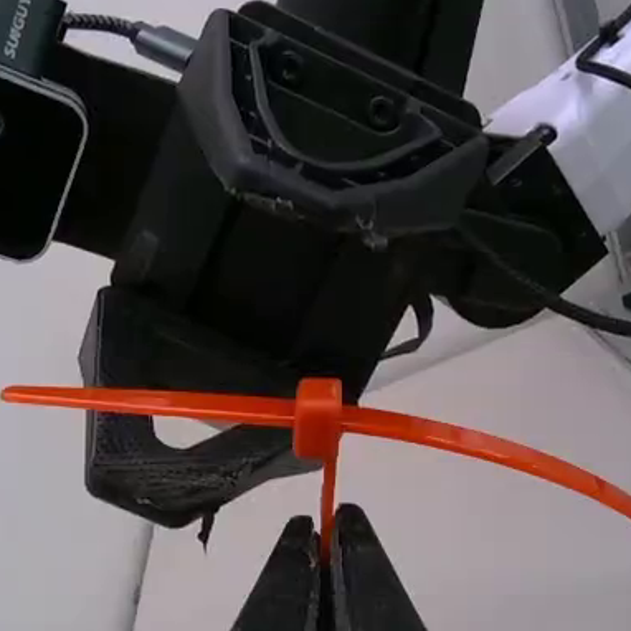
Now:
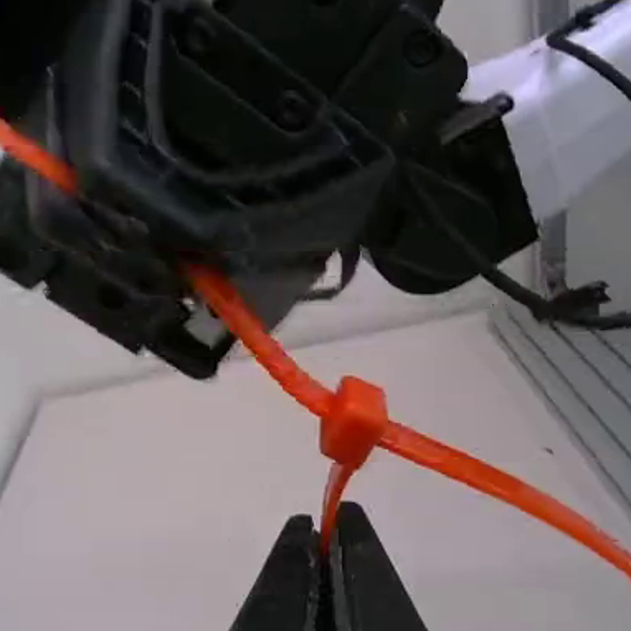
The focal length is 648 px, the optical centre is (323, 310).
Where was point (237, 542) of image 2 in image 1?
hidden
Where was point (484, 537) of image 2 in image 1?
[622, 545]
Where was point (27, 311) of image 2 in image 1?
hidden
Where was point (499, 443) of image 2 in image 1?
[617, 444]
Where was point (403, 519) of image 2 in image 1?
[534, 539]
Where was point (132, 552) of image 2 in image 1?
hidden
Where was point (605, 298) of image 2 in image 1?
out of view
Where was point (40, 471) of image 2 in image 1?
[176, 546]
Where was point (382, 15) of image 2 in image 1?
moved
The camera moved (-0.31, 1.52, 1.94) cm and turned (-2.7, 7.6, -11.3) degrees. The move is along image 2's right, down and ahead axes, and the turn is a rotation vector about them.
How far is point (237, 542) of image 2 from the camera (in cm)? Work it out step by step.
Match in image 1: hidden, so can't triangulate
Depth by eye ≈ 65.8 cm
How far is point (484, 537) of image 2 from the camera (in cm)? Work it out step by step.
Match in image 1: (622, 545)
Lens distortion: small
Corrected for the turn = (622, 545) rotated by (2.7, -7.6, 11.3) degrees = (475, 544)
Parallax in x = 475 - 484 = -9 px, too small to triangulate
Depth by eye ≈ 61.3 cm
